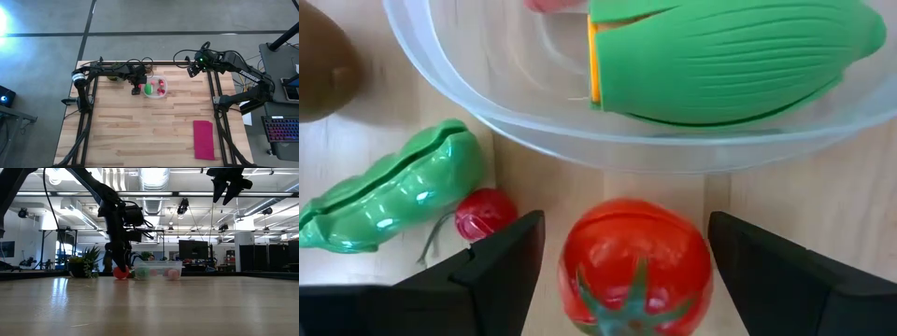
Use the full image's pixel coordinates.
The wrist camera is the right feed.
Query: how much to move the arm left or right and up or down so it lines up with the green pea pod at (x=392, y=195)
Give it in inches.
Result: 3.6in left, 0.2in up
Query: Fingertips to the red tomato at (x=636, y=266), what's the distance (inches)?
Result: 0.9in
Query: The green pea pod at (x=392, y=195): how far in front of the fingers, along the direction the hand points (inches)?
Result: 0.4in
